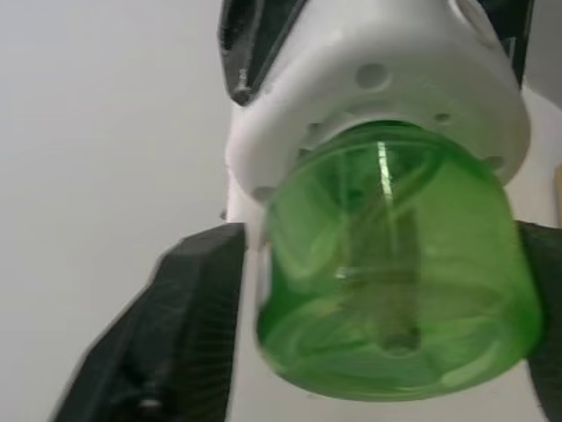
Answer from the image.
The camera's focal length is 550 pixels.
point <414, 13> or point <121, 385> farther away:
point <414, 13>
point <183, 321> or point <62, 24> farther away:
point <62, 24>
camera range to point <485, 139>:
4 inches
